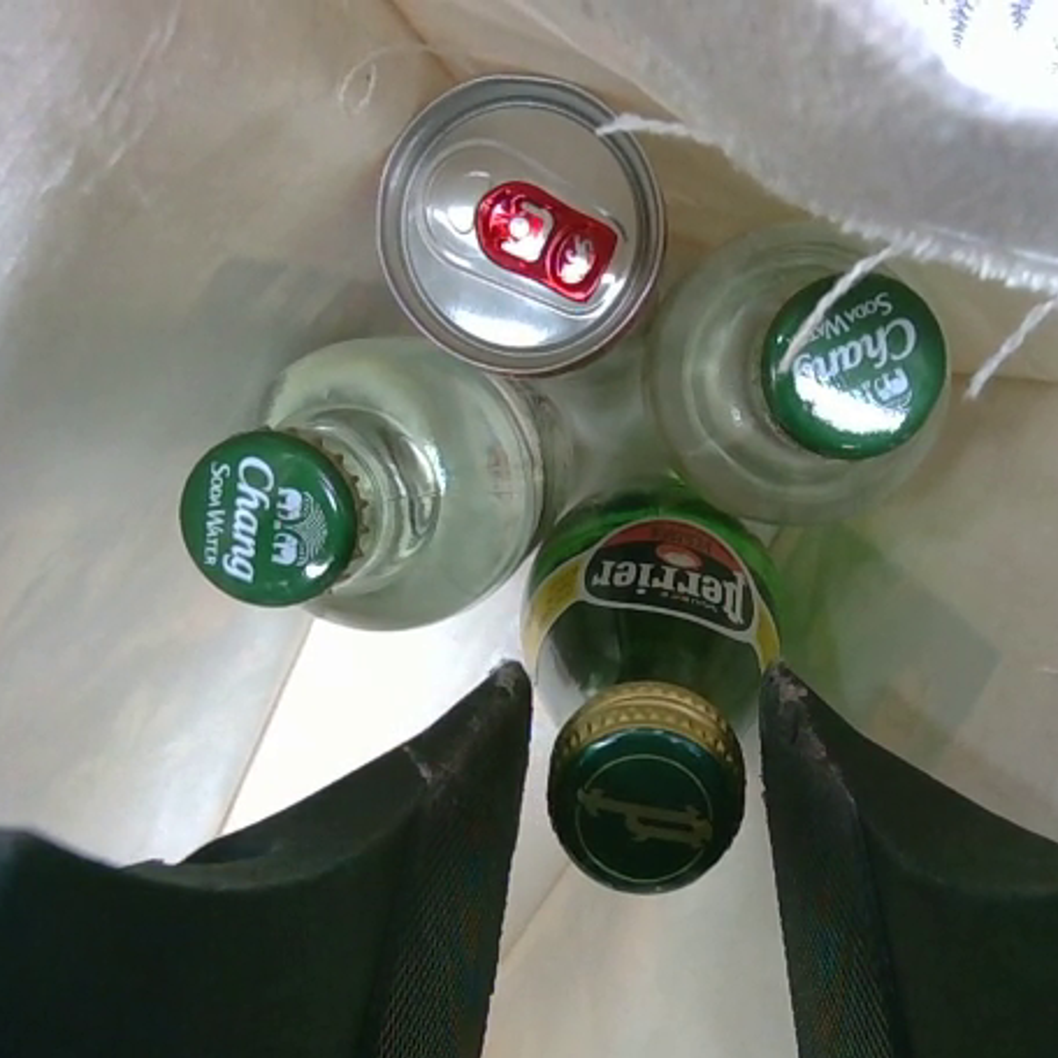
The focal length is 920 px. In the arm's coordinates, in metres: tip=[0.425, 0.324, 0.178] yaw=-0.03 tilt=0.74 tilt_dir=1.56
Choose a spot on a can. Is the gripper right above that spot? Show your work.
Can: pixel (518, 219)
Where the gripper would land: (642, 684)
Gap right in the image ≈ -0.022 m
Gap up in the image ≈ 0.078 m
Image right, in the arm's axes = (cos(yaw), sin(yaw)) = (cos(-0.03), sin(-0.03)) = (1.000, -0.030)
Image up, in the arm's axes = (-sin(yaw), cos(yaw)) = (0.030, 1.000)
Move = gap right × image right + gap up × image up = -0.022 × (1.000, -0.030) + 0.078 × (0.030, 1.000) = (-0.020, 0.079) m
Target = tip + move = (0.425, 0.324) + (-0.020, 0.079) = (0.405, 0.403) m
Length of the move = √((-0.020)² + 0.079²) = 0.081 m
Lined up (within 0.02 m)? 0.081 ≥ 0.02, so no
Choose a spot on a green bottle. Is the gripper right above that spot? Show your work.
Green bottle: pixel (646, 625)
Where the gripper would land: (642, 684)
Gap right in the image ≈ 0.000 m
Gap up in the image ≈ 0.006 m
Image right, in the arm's axes = (cos(yaw), sin(yaw)) = (cos(-0.03), sin(-0.03)) = (1.000, -0.030)
Image up, in the arm's axes = (-sin(yaw), cos(yaw)) = (0.030, 1.000)
Move = gap right × image right + gap up × image up = 0.000 × (1.000, -0.030) + 0.006 × (0.030, 1.000) = (0.000, 0.006) m
Target = tip + move = (0.425, 0.324) + (0.000, 0.006) = (0.425, 0.330) m
Length of the move = √(0.000² + 0.006²) = 0.006 m
Lined up (within 0.02 m)? 0.006 < 0.02, so yes
